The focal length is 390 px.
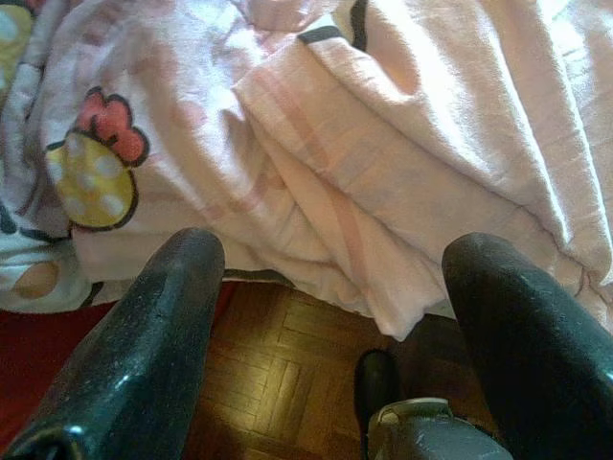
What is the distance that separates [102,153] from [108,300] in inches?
5.81

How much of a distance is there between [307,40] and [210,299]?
162 mm

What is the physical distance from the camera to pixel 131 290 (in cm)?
6.9

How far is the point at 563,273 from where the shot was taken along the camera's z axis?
209 mm

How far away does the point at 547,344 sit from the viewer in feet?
0.205

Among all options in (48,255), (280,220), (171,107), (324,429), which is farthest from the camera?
(324,429)

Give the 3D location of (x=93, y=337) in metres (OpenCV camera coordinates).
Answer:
(-0.034, 0.017, 0.060)

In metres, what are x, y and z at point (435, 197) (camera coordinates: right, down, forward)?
(0.067, -0.018, 0.199)

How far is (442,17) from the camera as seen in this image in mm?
178

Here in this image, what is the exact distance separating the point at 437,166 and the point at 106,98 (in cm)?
19.0

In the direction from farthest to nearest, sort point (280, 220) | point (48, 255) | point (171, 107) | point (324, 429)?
point (324, 429)
point (48, 255)
point (280, 220)
point (171, 107)

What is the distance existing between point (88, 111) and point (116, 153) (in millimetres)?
31

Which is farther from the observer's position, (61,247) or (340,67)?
(61,247)

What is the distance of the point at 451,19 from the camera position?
0.582ft

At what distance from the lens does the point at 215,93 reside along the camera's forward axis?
0.715 ft

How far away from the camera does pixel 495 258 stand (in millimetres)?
82

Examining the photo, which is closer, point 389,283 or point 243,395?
point 389,283

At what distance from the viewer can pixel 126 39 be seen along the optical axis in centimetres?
21.7

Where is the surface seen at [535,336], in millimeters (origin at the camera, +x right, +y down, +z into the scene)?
(39, 18, 65)

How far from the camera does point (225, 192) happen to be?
0.742ft

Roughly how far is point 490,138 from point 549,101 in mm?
34

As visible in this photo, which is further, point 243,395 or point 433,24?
point 243,395

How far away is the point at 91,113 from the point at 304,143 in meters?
0.129
